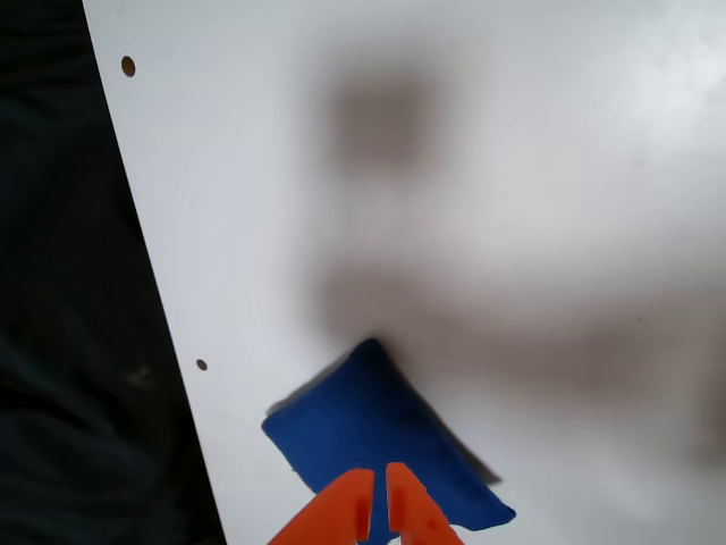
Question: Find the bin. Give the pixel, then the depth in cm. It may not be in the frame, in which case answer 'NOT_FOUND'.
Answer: NOT_FOUND

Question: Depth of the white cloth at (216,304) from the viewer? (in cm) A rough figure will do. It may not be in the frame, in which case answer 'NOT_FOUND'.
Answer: NOT_FOUND

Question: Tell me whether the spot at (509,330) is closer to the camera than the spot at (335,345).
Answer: Yes.

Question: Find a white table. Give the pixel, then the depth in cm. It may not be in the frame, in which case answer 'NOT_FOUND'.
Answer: (511,170), 14 centimeters

